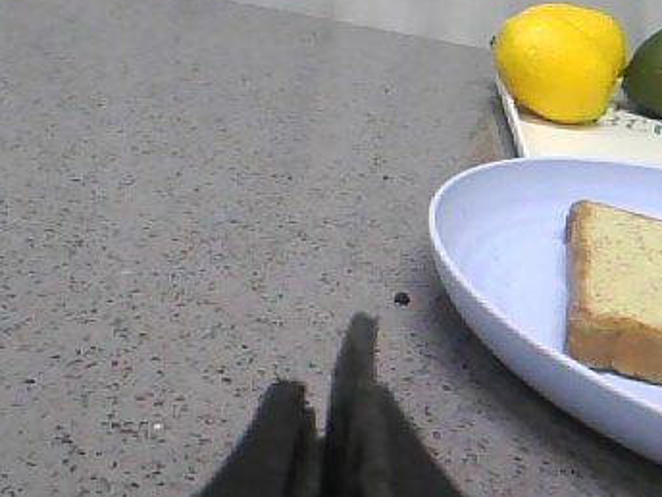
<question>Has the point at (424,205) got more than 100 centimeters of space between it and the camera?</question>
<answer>No.</answer>
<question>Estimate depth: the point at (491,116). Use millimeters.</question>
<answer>I'd estimate 585 millimeters.</answer>
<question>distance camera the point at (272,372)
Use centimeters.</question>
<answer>The point at (272,372) sits about 28.4 centimeters away.</answer>
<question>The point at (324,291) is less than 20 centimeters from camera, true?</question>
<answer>No.</answer>
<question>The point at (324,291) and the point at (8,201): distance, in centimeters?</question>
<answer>Approximately 12.8 centimeters.</answer>
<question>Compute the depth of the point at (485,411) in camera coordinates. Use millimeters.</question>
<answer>I'd say 285 millimeters.</answer>
